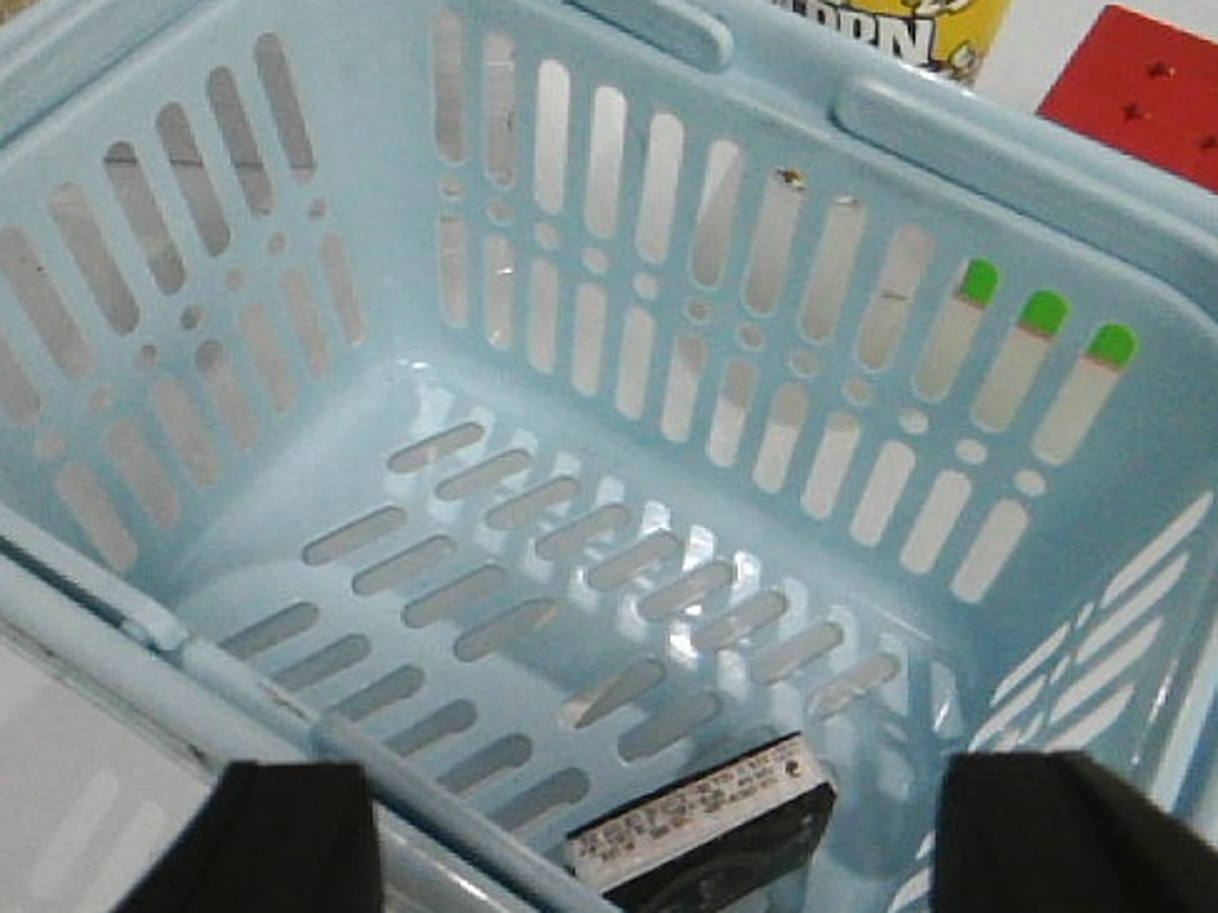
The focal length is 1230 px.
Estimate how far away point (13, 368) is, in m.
0.32
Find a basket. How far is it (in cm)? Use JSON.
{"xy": [556, 381], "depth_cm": 45.0}
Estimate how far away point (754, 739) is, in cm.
40.2
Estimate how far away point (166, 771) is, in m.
0.40
